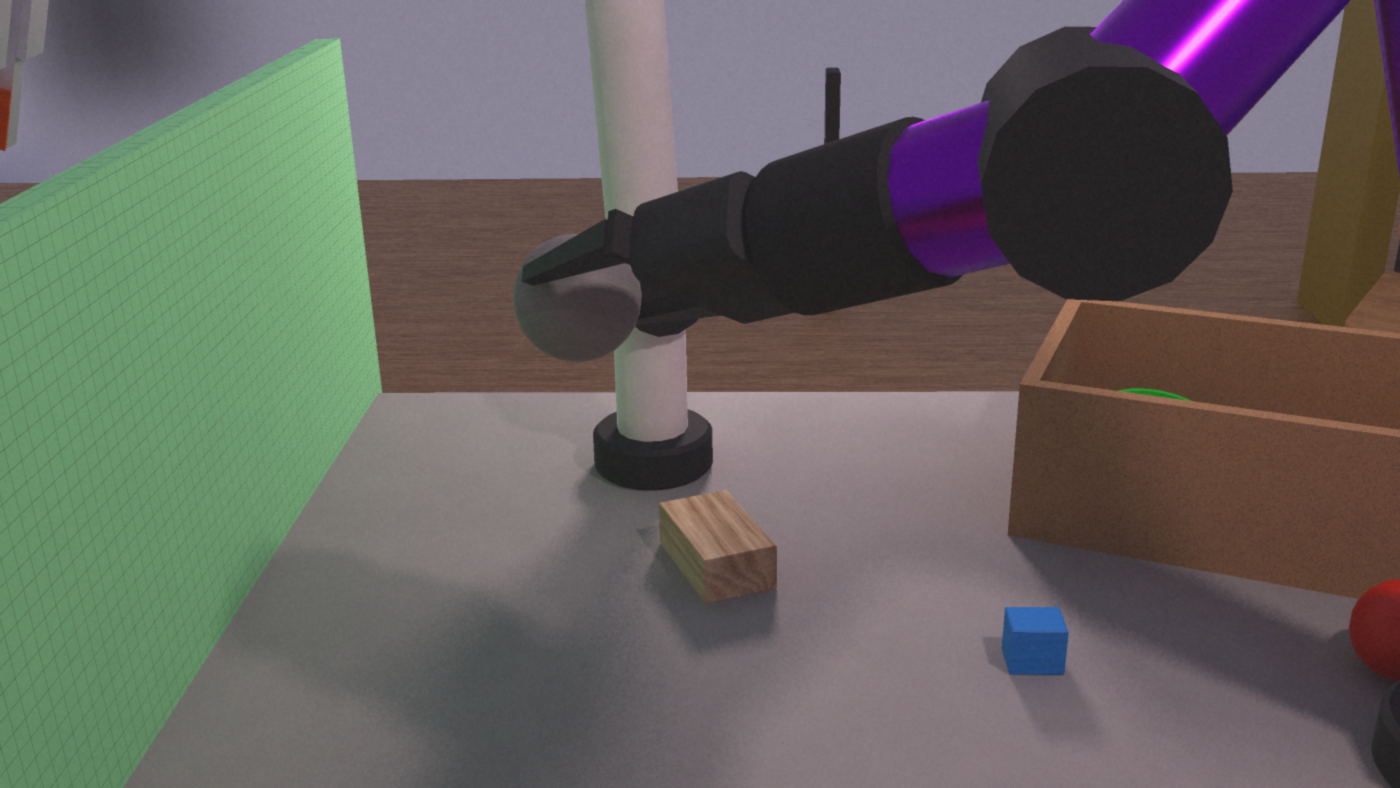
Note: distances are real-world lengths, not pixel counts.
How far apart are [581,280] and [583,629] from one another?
299 mm

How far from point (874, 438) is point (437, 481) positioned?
1.196 feet

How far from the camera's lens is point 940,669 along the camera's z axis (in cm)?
84.2

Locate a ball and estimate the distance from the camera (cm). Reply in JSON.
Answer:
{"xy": [578, 309], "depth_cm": 67.9}

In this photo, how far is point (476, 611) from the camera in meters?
0.913

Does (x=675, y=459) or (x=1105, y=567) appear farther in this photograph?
(x=675, y=459)

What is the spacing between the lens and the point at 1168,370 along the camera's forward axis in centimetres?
109.4

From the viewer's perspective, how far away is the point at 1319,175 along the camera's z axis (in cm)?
390.3

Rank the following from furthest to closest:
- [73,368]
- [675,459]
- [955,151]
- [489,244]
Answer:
[489,244] → [675,459] → [73,368] → [955,151]

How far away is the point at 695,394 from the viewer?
124.6cm

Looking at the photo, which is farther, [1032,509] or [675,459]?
[675,459]

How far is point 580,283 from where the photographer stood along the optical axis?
678 millimetres

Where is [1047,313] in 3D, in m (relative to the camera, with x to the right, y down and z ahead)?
(1.025, -0.237, 4.017)

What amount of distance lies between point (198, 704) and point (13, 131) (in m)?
0.370

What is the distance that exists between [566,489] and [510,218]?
13.455 ft

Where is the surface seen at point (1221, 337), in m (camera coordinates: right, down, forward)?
(0.409, -0.044, 1.067)

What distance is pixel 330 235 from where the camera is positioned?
1.122 metres

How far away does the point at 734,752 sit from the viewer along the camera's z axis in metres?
0.772
